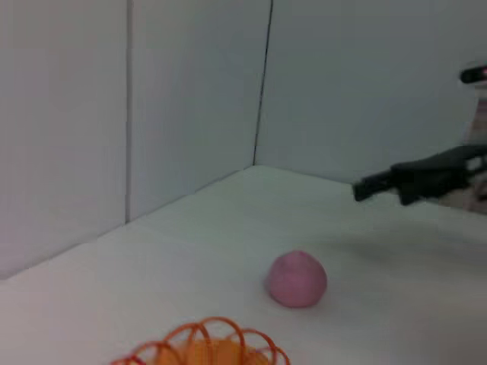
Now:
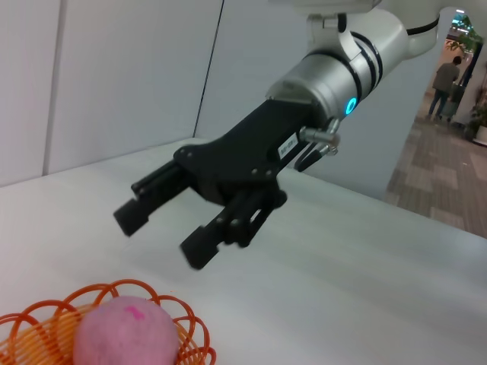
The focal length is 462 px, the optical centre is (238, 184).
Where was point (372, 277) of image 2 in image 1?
[445, 290]
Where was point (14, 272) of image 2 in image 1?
[116, 318]
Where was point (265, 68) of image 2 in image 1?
[314, 92]
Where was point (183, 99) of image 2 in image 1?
[240, 133]
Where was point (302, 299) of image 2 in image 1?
[376, 320]
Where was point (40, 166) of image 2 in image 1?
[123, 215]
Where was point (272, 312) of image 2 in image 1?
[348, 336]
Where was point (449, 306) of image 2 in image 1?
out of view
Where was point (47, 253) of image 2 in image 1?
[141, 297]
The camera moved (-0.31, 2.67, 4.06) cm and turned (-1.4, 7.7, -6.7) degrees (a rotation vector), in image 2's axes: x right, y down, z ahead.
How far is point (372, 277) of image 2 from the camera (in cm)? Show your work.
Same point in image 1: (445, 290)
Lens distortion: small
With the camera's turn undone = (445, 290) rotated by (1.4, -7.7, 6.7) degrees = (361, 292)
Parallax in y = 292 − 277 = 15 px
Pixels from centre = 292 − 184 = 108 px
Depth = (focal length × move down − pixels from centre × move ahead) ÷ parallax = (462 × 2.67 − 108 × 4.06) ÷ 15 = (1233.54 − 438.48) ÷ 15 = 795.06 ÷ 15 = 53.0 cm
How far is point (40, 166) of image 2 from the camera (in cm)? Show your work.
Same point in image 1: (123, 215)
Lens distortion: small
With the camera's turn undone = (123, 215) rotated by (1.4, -7.7, 6.7) degrees = (52, 187)
Parallax in y = 187 − 166 = 21 px
Pixels from centre = 187 − 184 = 3 px
Depth = (focal length × move down − pixels from centre × move ahead) ÷ parallax = (462 × 2.67 − 3 × 4.06) ÷ 21 = (1233.54 − 12.18) ÷ 21 = 1221.36 ÷ 21 = 58.2 cm
